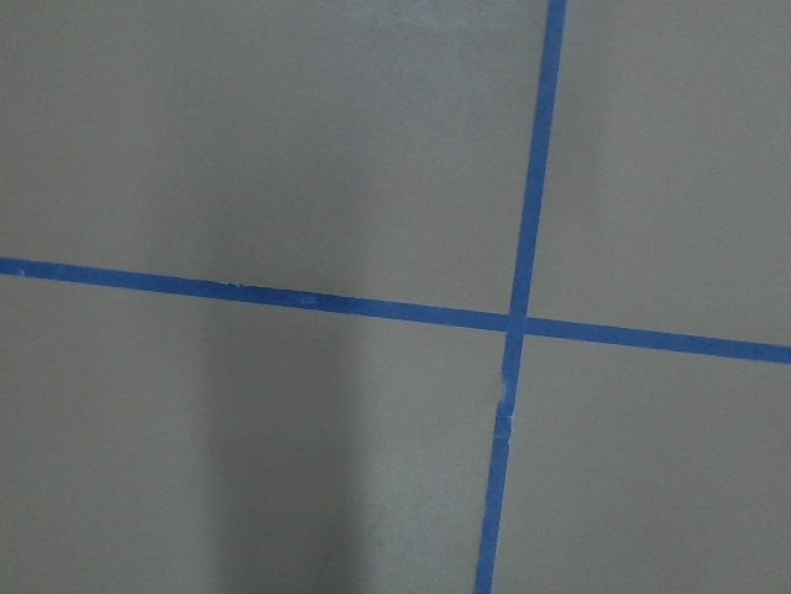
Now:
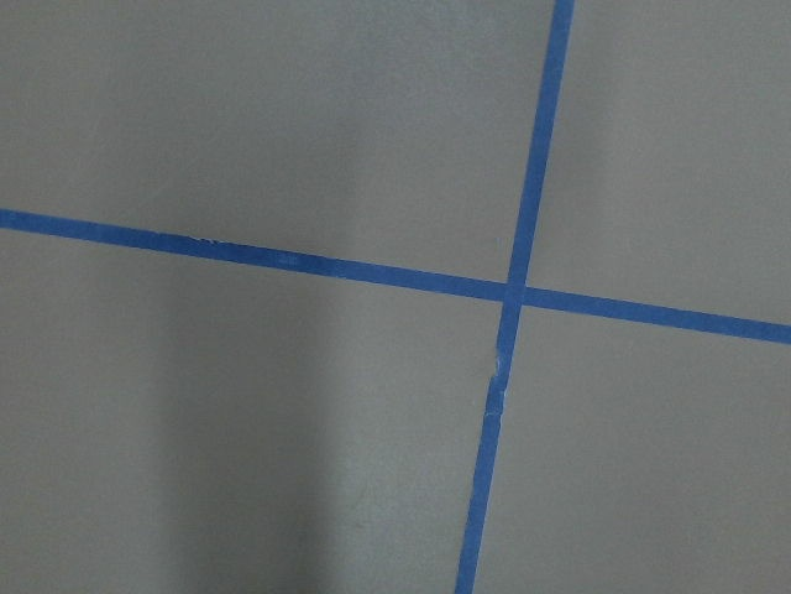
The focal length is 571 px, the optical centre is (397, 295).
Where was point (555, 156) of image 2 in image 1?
[549, 196]
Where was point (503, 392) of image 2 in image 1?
[510, 416]
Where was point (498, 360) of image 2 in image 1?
[504, 386]
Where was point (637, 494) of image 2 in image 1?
[642, 509]
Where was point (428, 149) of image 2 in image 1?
[431, 194]
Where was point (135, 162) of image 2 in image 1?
[168, 217]
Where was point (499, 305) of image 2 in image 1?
[503, 334]
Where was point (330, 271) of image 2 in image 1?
[346, 309]
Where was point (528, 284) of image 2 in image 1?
[529, 314]
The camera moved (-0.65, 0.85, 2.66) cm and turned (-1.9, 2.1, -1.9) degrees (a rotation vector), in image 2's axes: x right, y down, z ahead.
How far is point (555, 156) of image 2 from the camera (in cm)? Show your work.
Same point in image 1: (549, 196)
Lens distortion: small
Without the rotation = (549, 196) rotated by (1.9, -2.1, 1.9) degrees = (531, 182)
Shift in y = 182 - 156 = 26 px
Pixels from centre = 182 - 295 = -113 px
Depth = (focal length * move down - pixels from centre * move ahead) / shift = (571 * 0.85 - (-113) * 2.66) / 26 = (485.35 - (-300.58)) / 26 = 785.93 / 26 = 30.2 cm
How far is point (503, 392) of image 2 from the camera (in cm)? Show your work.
Same point in image 1: (510, 416)
Lens distortion: small
Without the rotation = (510, 416) rotated by (1.9, -2.1, 1.9) degrees = (484, 399)
Shift in x = 484 - 503 = -19 px
Pixels from centre = 484 - 397 = 87 px
Depth = (focal length * move right - pixels from centre * move ahead) / shift = (571 * (-0.65) - 87 * 2.66) / (-19) = (-371.15 - 231.42) / (-19) = -602.57 / (-19) = 31.7 cm
